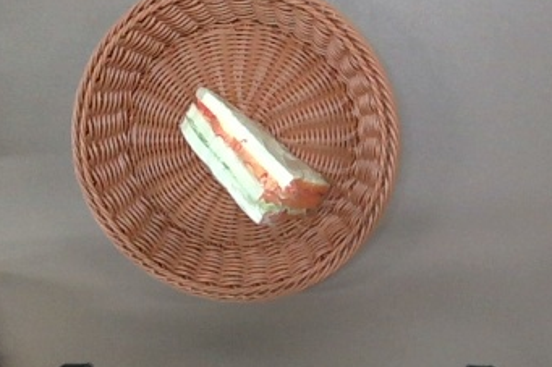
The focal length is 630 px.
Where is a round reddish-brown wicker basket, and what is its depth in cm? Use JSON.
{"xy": [125, 68], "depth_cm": 57.3}
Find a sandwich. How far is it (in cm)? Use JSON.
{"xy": [251, 157], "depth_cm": 51.5}
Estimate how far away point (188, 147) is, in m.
0.596
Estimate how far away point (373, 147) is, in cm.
57.5
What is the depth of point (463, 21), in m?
0.595
